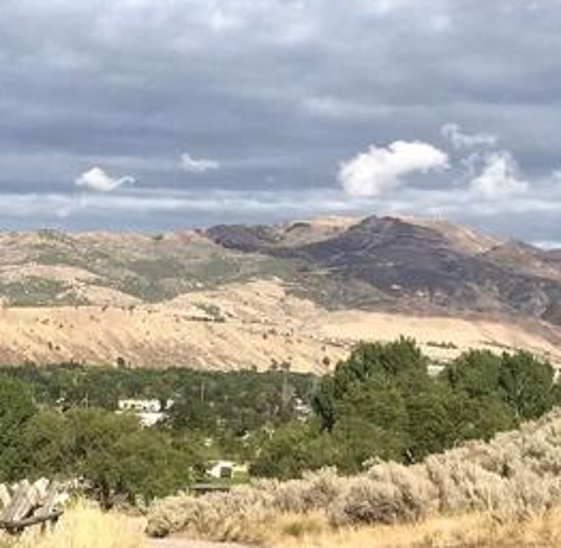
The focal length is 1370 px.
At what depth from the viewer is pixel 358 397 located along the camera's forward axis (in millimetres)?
64887

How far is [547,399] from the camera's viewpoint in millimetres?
69616

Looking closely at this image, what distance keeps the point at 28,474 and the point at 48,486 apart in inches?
2189

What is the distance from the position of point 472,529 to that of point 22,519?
9941 mm

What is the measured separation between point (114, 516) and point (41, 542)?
301 cm

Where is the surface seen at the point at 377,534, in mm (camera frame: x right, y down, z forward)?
(1922, 5199, 27854)

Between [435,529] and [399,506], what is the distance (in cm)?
300

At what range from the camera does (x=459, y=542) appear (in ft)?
80.5

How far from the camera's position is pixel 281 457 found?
63314 millimetres

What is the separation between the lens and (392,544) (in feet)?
85.7

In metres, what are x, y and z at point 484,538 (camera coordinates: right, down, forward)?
(3.51, 4.57, 24.23)

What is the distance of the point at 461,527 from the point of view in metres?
25.5

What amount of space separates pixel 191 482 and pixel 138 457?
205 inches

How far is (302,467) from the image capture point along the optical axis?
58796mm

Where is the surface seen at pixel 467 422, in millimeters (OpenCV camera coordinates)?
(7360, 5875, 55177)

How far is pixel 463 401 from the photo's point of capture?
57.8 meters

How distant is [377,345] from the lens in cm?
7174
